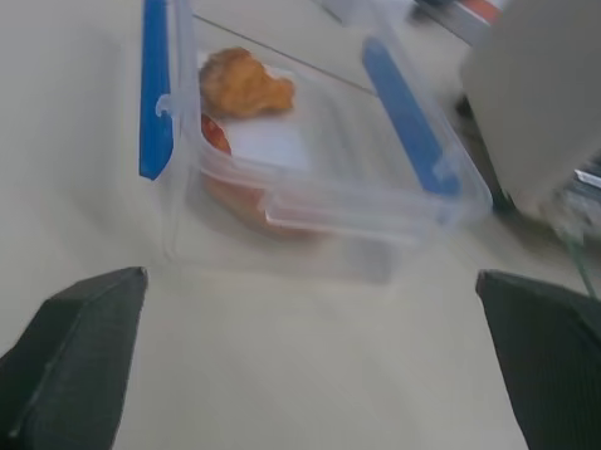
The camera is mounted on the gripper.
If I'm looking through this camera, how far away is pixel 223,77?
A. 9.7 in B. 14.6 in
A
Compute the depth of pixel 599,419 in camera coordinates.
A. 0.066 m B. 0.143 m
A
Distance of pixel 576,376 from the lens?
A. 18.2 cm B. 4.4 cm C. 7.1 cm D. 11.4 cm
C
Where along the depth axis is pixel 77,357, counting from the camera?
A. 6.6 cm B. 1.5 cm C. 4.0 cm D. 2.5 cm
A
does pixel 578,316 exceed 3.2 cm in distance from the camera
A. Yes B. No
A
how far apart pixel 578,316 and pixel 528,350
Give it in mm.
15 mm.
